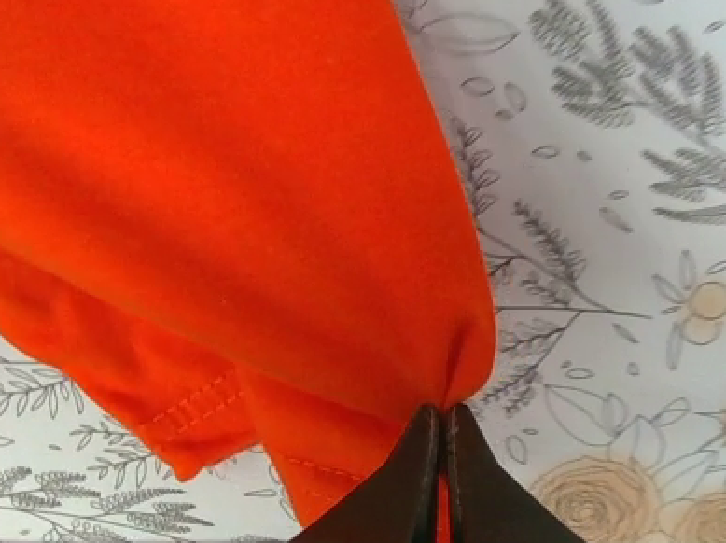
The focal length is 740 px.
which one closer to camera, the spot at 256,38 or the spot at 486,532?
The spot at 486,532.
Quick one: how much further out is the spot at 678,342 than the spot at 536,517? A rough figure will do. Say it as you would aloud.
Ten centimetres.
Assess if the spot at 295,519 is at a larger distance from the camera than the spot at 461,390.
Yes.
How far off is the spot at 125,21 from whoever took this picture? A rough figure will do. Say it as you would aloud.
Seventeen centimetres.
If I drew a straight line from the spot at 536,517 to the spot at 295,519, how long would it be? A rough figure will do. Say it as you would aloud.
Fourteen centimetres.
